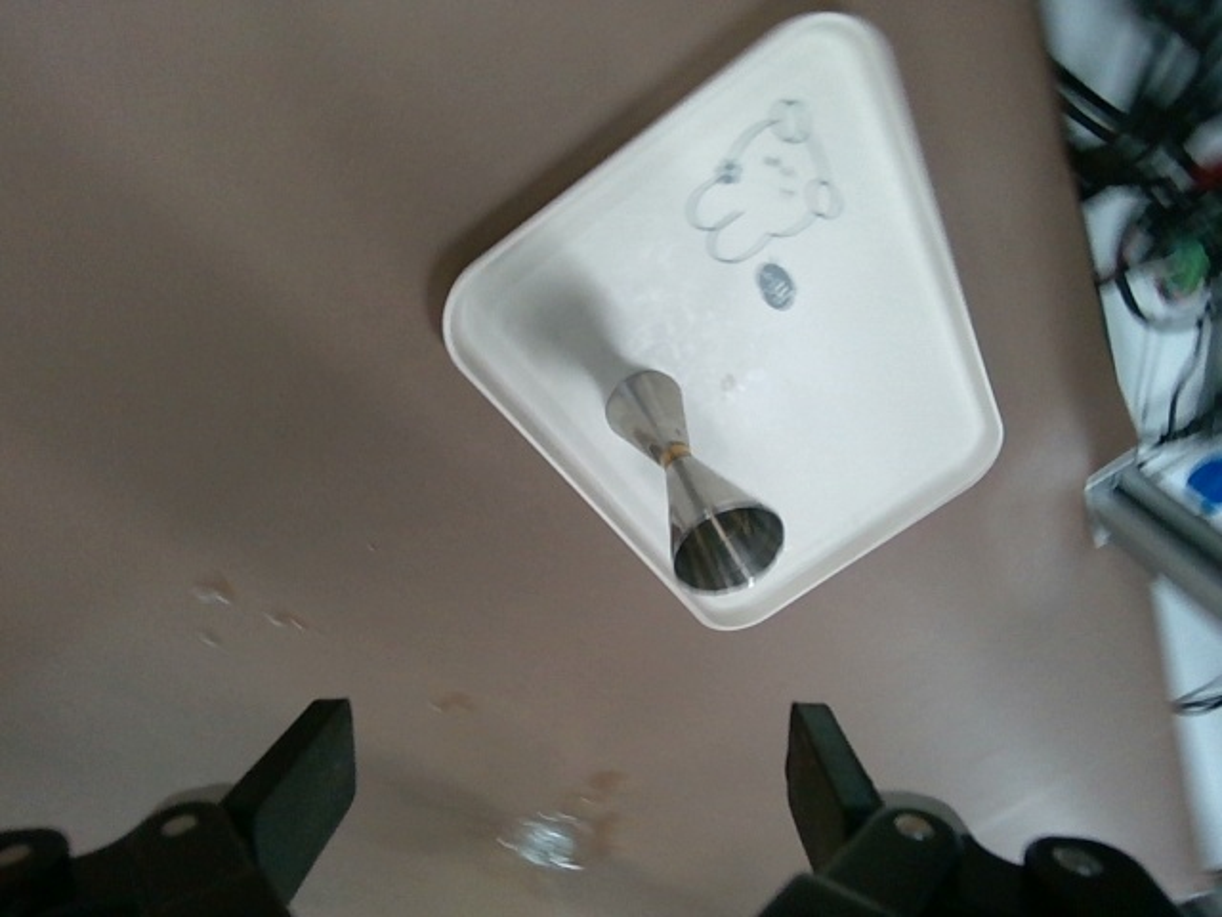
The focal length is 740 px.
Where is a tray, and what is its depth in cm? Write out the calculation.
Pixel: (877, 287)
Edge pixels: (574, 487), (936, 209)
Size in the image = sqrt((936 - 574)^2 + (487 - 209)^2) = 456 px
Physical size ≈ 22.8 cm
Distance from the camera = focal length * physical size / size in the image = 740 * 22.8 / 456 = 37.0 cm
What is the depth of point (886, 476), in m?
0.465
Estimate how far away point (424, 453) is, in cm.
36.7
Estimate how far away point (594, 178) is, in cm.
30.9
